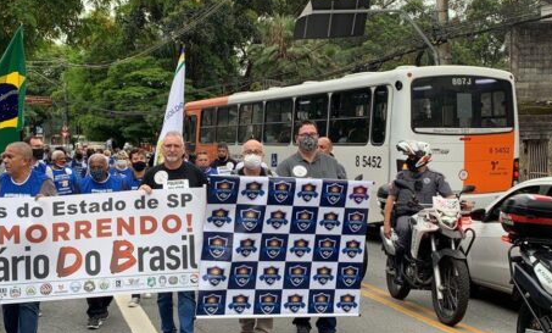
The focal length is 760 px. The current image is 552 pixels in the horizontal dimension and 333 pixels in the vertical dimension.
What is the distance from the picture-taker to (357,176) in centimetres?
1556

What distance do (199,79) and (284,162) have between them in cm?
3454

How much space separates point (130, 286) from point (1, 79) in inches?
106

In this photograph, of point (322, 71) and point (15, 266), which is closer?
point (15, 266)

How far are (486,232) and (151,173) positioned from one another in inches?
166

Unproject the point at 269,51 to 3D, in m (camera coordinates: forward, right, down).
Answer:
(39.78, -0.34, -5.94)

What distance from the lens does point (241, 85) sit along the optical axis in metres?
42.0

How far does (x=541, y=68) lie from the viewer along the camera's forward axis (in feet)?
102

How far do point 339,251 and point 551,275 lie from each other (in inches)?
67.7

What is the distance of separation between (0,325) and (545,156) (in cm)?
1906

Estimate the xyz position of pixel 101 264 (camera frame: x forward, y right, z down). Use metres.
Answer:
(6.08, -1.42, 0.79)

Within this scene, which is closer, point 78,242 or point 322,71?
point 78,242

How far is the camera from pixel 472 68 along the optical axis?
14760 millimetres

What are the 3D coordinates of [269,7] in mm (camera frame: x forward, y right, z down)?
(44187, -382, -9116)

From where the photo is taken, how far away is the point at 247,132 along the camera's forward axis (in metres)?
20.9

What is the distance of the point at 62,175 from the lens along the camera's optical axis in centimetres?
905

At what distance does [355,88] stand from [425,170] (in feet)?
24.4

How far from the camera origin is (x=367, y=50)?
44.7 meters

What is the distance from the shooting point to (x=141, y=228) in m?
6.17

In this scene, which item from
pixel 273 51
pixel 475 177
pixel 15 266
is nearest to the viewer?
pixel 15 266

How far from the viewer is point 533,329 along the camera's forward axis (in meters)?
5.83

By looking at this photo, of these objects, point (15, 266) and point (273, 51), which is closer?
point (15, 266)

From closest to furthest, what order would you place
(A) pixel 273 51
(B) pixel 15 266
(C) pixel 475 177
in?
(B) pixel 15 266
(C) pixel 475 177
(A) pixel 273 51
